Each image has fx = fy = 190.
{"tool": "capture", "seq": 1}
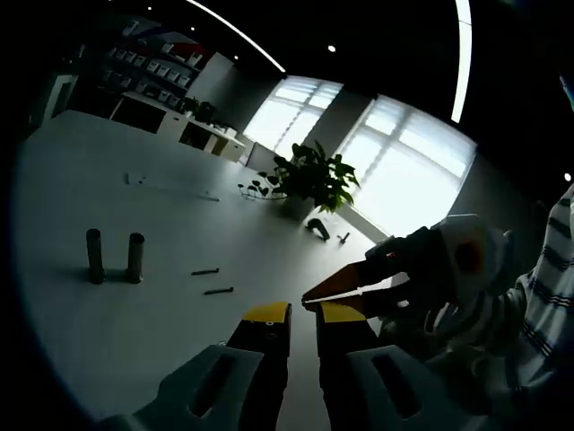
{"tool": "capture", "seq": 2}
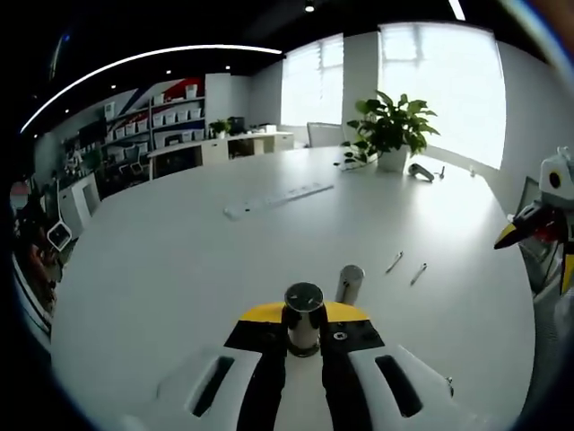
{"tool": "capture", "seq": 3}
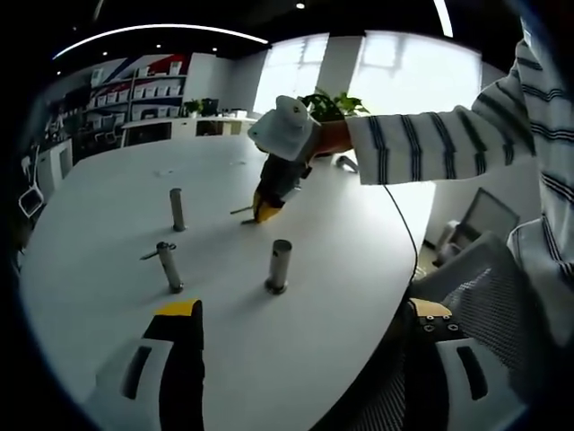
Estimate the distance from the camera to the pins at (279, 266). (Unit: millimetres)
It's 188 millimetres away.
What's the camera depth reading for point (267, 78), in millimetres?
I'd say 3184 millimetres.
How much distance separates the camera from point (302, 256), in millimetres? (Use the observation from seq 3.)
It's about 273 millimetres away.
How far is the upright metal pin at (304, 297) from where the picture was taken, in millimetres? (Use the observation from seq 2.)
Its depth is about 96 millimetres.
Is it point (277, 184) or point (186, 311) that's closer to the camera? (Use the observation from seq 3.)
Looks like point (186, 311).
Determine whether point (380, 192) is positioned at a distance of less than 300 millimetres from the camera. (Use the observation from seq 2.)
no
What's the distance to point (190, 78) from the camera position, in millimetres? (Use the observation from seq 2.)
Estimated at 3300 millimetres.
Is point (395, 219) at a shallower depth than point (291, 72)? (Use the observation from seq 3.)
yes
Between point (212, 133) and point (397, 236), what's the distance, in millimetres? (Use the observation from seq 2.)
Somewhere around 3311 millimetres.
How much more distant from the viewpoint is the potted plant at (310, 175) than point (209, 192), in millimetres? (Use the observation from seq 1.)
The potted plant at (310, 175) sits 273 millimetres further back.
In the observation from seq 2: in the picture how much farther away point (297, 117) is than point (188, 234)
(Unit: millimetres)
The gap is 3134 millimetres.
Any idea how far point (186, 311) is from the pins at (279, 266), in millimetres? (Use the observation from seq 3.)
Close to 115 millimetres.
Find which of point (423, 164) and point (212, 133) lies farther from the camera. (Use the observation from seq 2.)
That's point (212, 133).
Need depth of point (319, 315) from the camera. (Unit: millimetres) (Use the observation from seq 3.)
I'd estimate 194 millimetres.
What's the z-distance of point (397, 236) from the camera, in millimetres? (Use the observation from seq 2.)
It's roughly 308 millimetres from the lens.
